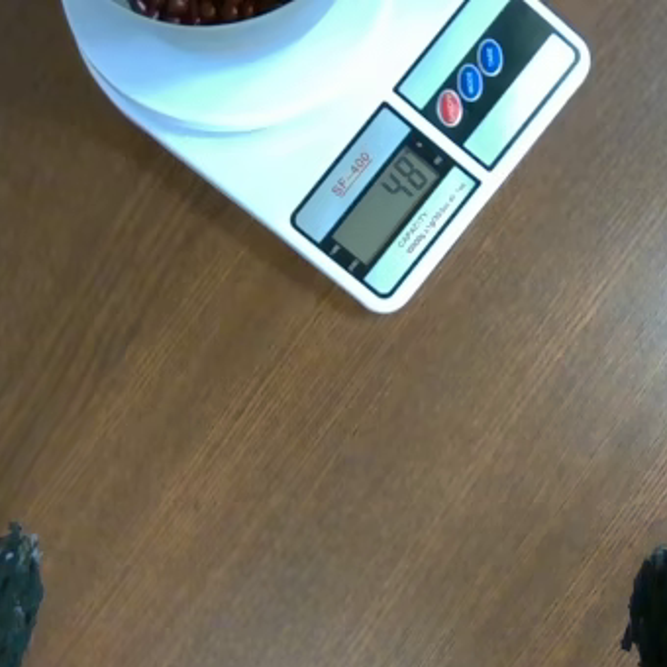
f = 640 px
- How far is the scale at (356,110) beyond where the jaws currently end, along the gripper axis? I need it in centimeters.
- 22.5 centimeters
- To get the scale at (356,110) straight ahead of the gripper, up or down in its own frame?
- up
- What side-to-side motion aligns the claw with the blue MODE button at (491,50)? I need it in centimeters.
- 6.5 centimeters right
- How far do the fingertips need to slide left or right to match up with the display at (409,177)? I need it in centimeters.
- 2.8 centimeters right
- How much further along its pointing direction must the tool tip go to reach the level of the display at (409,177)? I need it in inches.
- 8.5 inches
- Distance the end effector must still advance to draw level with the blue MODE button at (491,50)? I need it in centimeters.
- 24.0 centimeters
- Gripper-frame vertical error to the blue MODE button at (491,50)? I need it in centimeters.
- 7.0 centimeters up
